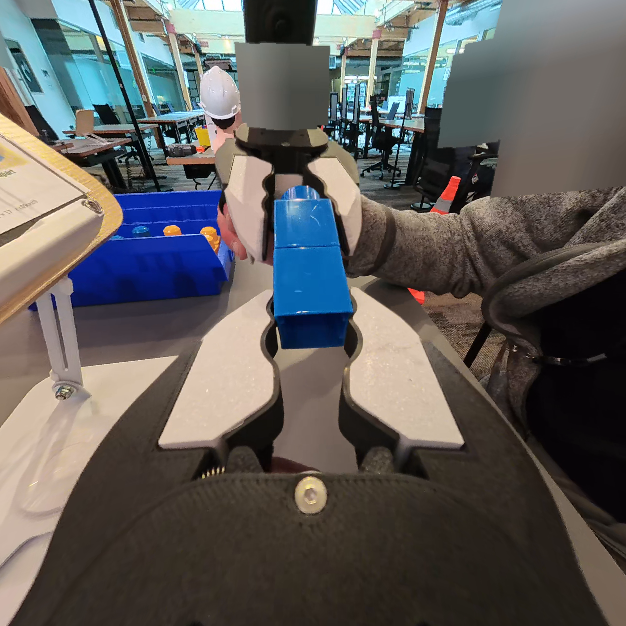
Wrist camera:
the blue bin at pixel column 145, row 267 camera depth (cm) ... 36
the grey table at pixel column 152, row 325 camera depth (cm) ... 35
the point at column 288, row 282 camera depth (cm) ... 11
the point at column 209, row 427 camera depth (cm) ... 6
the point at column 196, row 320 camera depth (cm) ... 36
